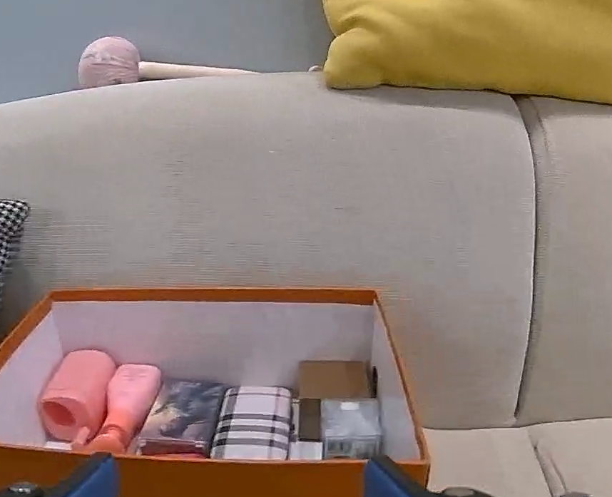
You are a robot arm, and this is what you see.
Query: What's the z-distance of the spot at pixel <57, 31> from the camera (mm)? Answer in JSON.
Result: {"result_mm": 603}
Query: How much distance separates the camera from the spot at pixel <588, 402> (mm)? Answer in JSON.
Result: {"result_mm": 460}
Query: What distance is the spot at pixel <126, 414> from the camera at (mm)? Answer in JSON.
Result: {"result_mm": 424}
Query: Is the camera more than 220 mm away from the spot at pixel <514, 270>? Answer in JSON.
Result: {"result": true}
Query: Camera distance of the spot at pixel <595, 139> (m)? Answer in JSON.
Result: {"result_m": 0.444}
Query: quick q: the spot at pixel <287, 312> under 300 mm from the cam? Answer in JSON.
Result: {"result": false}
